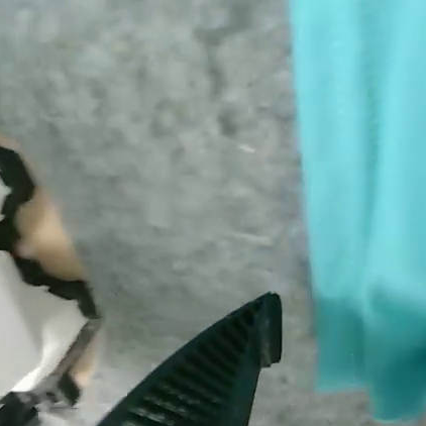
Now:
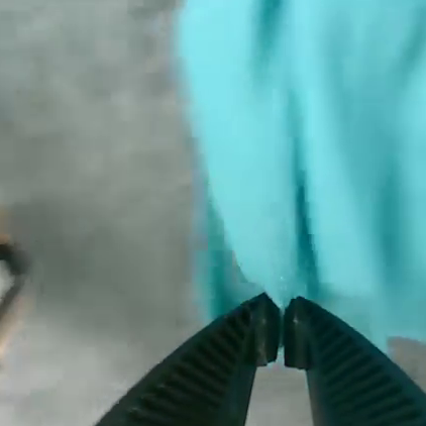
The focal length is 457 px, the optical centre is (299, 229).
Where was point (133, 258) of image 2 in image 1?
hidden
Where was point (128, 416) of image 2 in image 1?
on the gripper
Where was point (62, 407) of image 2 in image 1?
out of view
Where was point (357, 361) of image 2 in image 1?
on the gripper
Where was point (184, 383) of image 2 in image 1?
on the gripper
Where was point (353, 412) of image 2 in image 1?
on the gripper
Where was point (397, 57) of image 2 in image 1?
out of view
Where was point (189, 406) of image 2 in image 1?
on the gripper
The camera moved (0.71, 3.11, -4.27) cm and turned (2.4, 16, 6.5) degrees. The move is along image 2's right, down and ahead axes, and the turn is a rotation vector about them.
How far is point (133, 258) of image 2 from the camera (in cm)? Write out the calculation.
In image 1: hidden, so can't triangulate
Depth by eye ≈ 17.8 cm
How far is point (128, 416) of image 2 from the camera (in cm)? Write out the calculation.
In image 1: it moves with the camera, so can't triangulate
Depth by eye ≈ 8.4 cm
